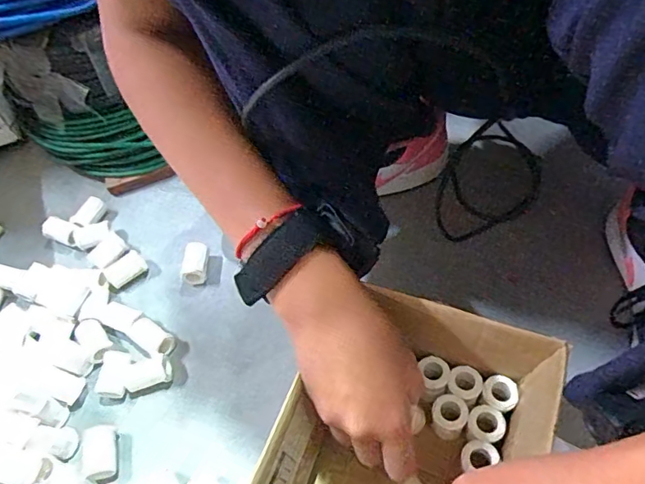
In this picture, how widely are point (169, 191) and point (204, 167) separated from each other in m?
0.308

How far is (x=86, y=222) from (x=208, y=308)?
0.619 ft

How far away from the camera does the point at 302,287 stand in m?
0.297

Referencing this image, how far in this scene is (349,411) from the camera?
11.98 inches

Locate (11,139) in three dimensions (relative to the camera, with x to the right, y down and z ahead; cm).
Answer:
(-41.4, -13.7, 67.1)

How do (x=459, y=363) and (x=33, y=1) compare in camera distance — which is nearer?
(x=459, y=363)

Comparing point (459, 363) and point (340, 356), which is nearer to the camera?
point (340, 356)

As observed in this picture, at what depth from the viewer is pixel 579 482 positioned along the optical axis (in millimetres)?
208

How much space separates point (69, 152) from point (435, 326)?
0.478 metres

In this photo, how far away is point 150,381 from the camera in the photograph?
463 mm

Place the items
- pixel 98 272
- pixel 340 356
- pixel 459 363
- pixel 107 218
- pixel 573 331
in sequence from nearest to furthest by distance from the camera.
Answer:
pixel 340 356
pixel 459 363
pixel 573 331
pixel 98 272
pixel 107 218

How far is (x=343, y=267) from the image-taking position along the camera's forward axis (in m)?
0.303

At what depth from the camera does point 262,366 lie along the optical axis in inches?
18.13

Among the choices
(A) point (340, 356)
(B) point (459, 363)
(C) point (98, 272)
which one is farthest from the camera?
(C) point (98, 272)

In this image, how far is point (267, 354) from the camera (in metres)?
0.466

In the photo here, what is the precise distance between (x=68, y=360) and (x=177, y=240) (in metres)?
0.162

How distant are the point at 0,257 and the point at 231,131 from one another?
40.2 cm

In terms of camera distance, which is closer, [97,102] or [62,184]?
[97,102]

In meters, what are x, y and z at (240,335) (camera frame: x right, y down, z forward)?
(-0.079, 0.090, 0.482)

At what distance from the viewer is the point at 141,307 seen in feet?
1.712

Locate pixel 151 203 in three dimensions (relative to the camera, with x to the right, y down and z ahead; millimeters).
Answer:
(-206, -46, 608)

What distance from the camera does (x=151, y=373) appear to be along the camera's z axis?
0.464m
